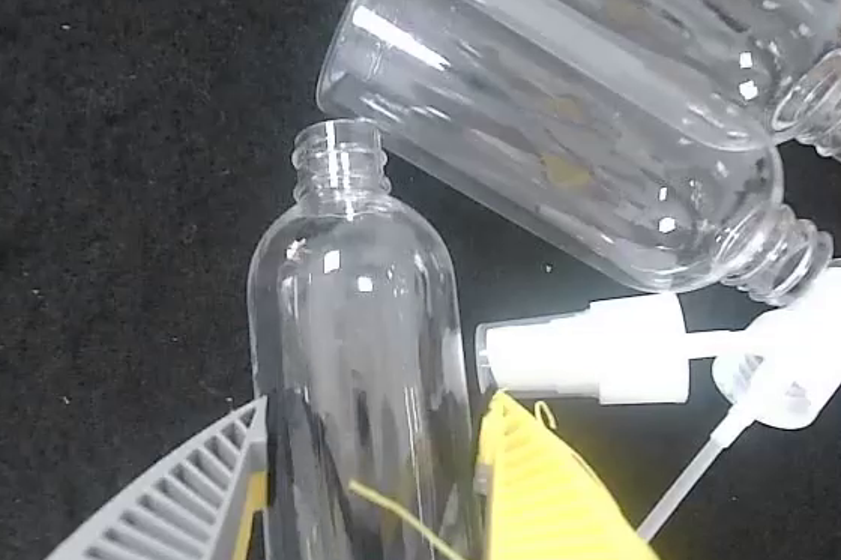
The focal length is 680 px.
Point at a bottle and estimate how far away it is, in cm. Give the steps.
Location: (642, 191)
Edges: (351, 1), (814, 275)
Apparent size = √((814 − 351)² + (275 − 1)²) = 538 px
Physical size ≈ 11.6 cm
Depth = focal length × physical size / apparent size = 680 × 11.6 / 538 = 14.7 cm
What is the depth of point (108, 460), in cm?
15.3
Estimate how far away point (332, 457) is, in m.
0.123
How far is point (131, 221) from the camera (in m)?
0.162
